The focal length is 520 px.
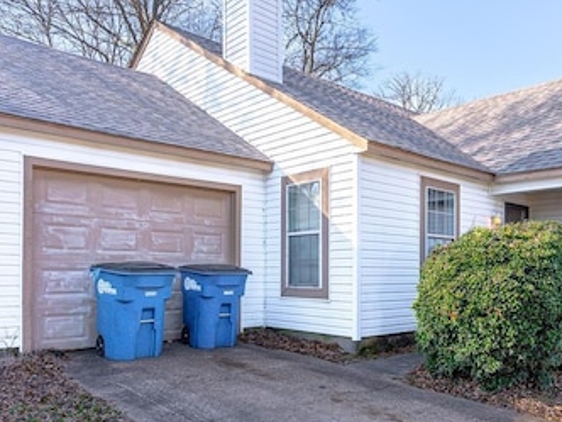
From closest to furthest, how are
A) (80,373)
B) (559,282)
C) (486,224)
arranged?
(559,282), (80,373), (486,224)

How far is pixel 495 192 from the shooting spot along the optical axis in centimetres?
878

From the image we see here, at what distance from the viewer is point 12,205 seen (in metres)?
6.37

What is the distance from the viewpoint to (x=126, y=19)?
1786cm

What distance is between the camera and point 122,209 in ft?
23.6

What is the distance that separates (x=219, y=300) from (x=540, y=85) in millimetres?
8936

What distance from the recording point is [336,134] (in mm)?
7283

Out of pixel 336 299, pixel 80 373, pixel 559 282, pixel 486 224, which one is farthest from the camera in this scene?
pixel 486 224

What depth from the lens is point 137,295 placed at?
628 centimetres

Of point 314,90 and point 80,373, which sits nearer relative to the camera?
point 80,373

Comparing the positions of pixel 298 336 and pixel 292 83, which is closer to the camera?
pixel 298 336

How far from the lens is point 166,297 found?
21.5 ft

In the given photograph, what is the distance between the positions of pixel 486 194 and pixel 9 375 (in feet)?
24.1

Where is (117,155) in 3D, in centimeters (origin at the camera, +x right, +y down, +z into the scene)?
(-206, -70, 708)

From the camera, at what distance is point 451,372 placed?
5.19 meters

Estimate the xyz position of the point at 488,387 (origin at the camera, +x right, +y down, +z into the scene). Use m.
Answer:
(2.09, 1.77, 4.94)

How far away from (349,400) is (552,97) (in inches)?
343

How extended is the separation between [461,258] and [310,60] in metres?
16.9

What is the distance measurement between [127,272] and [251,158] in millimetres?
2803

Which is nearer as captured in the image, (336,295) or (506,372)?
(506,372)

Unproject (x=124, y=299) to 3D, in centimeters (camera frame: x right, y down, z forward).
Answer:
(-178, 103, 625)

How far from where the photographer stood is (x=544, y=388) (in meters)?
4.81

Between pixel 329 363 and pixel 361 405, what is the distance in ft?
5.73
